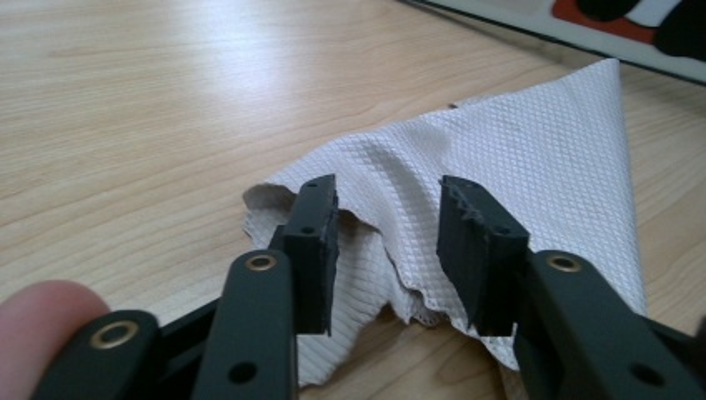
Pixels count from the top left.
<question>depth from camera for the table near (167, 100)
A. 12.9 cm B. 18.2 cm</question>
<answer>B</answer>
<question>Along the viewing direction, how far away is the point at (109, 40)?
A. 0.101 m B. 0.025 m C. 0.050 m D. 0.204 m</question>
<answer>D</answer>
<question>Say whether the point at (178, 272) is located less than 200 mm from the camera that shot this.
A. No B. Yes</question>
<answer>B</answer>
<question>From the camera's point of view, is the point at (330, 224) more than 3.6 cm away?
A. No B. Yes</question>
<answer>B</answer>
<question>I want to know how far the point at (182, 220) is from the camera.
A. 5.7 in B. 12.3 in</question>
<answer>A</answer>
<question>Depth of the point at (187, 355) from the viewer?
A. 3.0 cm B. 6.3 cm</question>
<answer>B</answer>
